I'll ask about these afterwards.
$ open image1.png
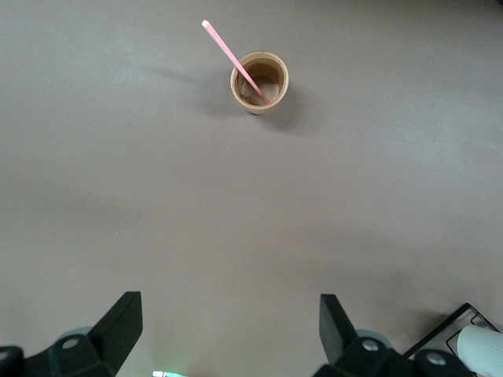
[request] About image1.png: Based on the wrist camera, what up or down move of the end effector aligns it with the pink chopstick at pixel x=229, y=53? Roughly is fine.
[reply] 208 millimetres up.
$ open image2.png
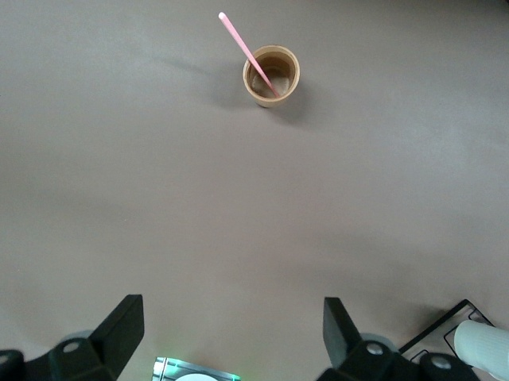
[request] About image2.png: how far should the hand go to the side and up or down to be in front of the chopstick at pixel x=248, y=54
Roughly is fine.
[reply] 3 millimetres to the right and 218 millimetres up.
